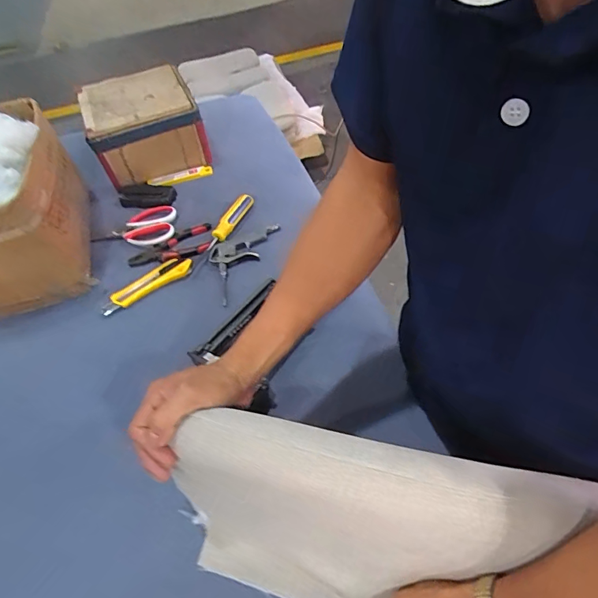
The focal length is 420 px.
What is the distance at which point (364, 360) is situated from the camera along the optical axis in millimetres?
610

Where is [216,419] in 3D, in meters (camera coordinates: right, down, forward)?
(-0.071, 0.104, 0.366)

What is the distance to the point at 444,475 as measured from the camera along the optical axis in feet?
1.02

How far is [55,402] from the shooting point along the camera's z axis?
23.68 inches

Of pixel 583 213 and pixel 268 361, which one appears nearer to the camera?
pixel 583 213

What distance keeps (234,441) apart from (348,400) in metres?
0.25

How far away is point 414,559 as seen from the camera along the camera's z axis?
361 millimetres

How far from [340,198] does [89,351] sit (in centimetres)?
46.3

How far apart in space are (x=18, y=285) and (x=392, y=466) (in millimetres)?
598

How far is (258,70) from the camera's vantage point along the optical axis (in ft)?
7.37

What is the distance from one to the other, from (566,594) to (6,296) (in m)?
0.76

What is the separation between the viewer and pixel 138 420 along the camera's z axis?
15.32 inches

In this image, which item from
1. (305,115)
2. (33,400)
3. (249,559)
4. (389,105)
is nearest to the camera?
(389,105)

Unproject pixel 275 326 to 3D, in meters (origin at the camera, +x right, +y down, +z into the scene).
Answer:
(-0.023, 0.027, 0.416)

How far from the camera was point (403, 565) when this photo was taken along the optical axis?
0.38 metres

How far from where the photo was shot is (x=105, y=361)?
2.112 feet

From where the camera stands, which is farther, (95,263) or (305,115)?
(305,115)

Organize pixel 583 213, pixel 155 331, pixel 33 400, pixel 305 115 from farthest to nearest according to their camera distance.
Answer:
pixel 305 115, pixel 155 331, pixel 33 400, pixel 583 213

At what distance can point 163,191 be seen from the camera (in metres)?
0.84

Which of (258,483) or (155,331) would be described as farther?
(155,331)

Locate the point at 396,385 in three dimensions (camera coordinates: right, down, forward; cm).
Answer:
(13.4, 11.9, 58.4)

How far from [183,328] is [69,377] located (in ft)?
0.58

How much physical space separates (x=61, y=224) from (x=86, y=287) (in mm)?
110
